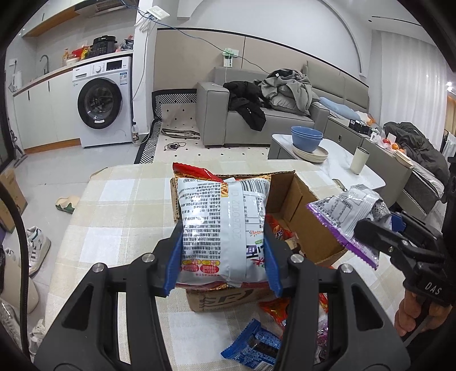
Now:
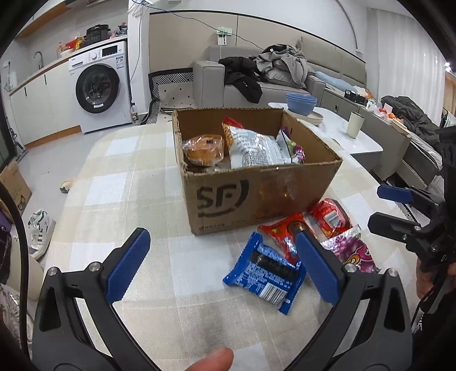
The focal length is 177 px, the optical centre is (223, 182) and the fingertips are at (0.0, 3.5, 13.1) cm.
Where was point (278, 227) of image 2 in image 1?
[277, 308]
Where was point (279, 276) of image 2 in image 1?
[272, 357]
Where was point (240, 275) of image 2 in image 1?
[237, 354]
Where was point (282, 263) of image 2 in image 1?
[277, 348]
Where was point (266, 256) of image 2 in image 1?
[263, 343]
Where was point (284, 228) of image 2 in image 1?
[283, 309]
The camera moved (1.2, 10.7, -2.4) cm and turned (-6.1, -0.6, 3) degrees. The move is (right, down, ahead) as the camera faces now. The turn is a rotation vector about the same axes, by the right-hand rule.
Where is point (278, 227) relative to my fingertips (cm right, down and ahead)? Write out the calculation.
Same point in image 1: (277, 308)
Lens distortion: too large to triangulate
Depth ≈ 29.1 cm
Right of the camera ≈ 9.5 cm
Down from the camera ≈ 7.9 cm
From the fingertips = (right, down, depth) − fingertips = (9.5, 7.9, 29.1) − (0.0, 3.5, 13.1) = (9.5, 4.4, 16.0) cm
If I closed now, would that point be between the fingertips? no
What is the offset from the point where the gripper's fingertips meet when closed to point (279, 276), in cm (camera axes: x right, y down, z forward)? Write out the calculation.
Same point in image 1: (272, 357)
Lens distortion: too large to triangulate
Depth ≈ 21.4 cm
Right of the camera ≈ 7.8 cm
Down from the camera ≈ 13.1 cm
From the fingertips = (right, down, depth) − fingertips = (7.8, 13.1, 21.4) − (0.0, 3.5, 13.1) = (7.8, 9.6, 8.3) cm
If I closed now, would that point be between the fingertips? no
